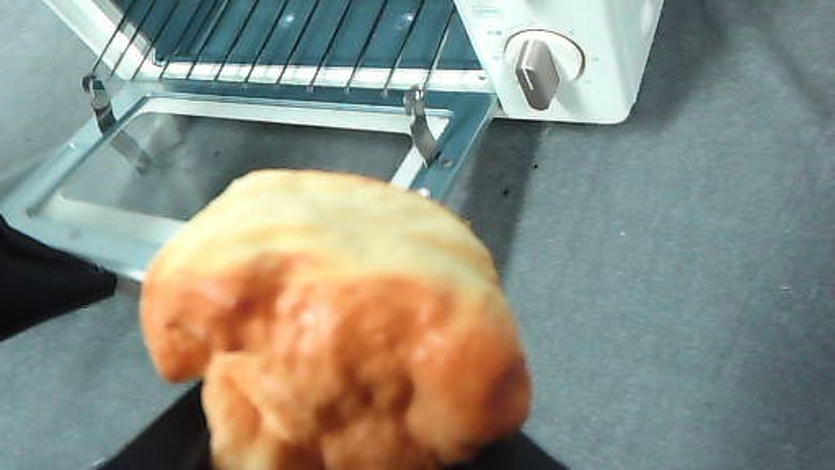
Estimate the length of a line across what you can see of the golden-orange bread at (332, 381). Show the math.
Physical size ~ 3.8 cm
Opposite edges: (207, 429), (510, 313)
Size in the image = sqrt((510 - 207)**2 + (429 - 313)**2) = 324 px
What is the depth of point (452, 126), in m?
0.397
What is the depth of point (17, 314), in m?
0.402
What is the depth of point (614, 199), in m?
0.376
